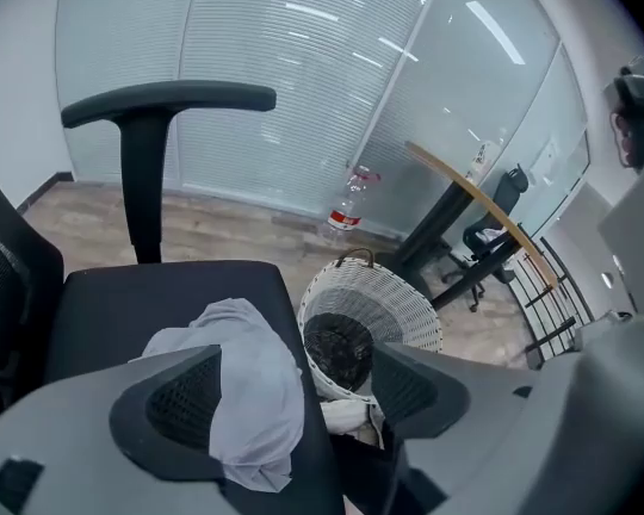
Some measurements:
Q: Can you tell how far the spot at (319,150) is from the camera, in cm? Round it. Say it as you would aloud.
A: one hundred one centimetres
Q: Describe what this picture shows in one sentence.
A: A robot gripper is over a black office chair with a crumpled pale cloth on it, near a white woven basket, a clear bottle with a red label, and a table in front of a glass partition.
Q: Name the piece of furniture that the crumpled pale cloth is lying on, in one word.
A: Chair
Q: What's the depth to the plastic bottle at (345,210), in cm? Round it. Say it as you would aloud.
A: one hundred four centimetres
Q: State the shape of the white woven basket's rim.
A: Round
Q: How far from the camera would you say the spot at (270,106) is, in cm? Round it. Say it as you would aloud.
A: fifteen centimetres
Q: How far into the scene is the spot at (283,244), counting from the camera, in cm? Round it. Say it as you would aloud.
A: one hundred five centimetres
